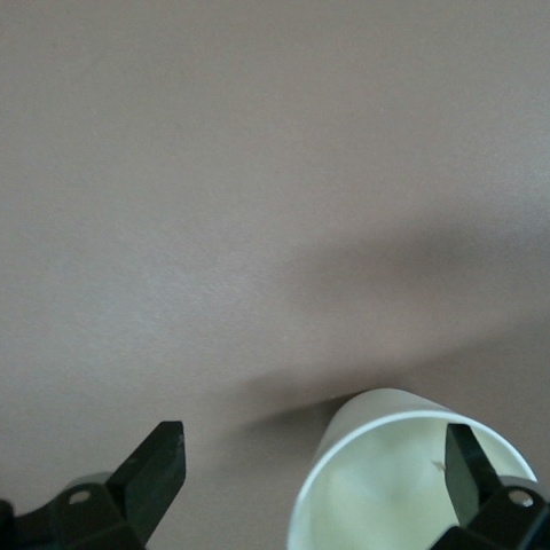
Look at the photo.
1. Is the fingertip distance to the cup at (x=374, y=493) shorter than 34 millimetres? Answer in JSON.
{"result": false}
